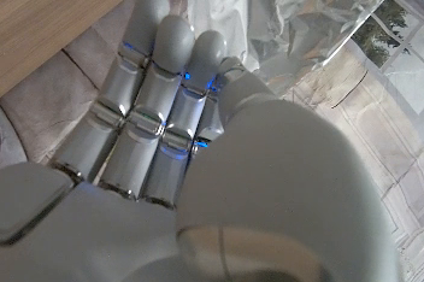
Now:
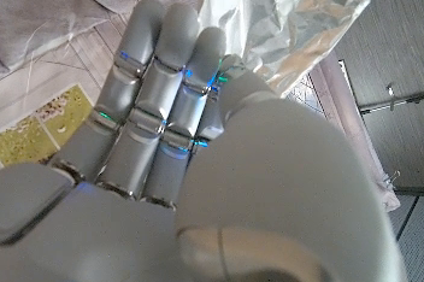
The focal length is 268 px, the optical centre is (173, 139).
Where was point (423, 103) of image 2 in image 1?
out of view
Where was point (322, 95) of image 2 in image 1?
out of view
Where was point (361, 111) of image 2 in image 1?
out of view
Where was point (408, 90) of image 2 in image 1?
out of view
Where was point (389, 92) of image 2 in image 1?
out of view
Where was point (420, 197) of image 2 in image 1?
out of view
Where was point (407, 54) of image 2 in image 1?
out of view
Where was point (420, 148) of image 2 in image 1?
out of view
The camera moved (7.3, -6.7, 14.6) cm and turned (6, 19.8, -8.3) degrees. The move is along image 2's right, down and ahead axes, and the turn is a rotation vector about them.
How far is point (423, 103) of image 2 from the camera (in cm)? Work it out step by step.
In image 1: out of view, so can't triangulate
Depth by eye ≈ 145.4 cm
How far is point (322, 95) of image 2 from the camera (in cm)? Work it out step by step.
In image 1: out of view, so can't triangulate
Depth by eye ≈ 74.6 cm
